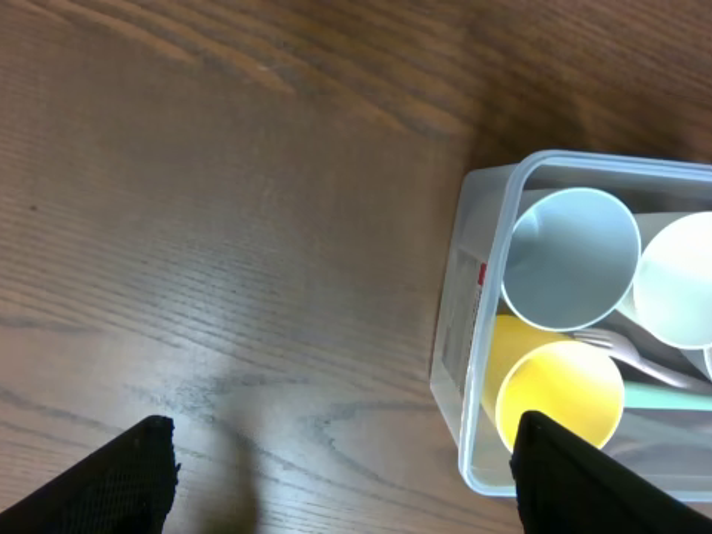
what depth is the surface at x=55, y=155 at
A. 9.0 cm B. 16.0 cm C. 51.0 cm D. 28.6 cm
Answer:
D.
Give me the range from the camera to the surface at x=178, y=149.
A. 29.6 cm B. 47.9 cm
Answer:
A.
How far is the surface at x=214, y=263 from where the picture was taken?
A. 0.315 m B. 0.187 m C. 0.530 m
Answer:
A.
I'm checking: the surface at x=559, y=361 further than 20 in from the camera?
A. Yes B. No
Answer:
B.
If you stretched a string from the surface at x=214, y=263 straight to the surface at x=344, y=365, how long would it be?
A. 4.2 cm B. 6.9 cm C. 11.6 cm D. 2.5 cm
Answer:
C.
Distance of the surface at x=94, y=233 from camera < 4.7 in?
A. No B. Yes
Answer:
A.
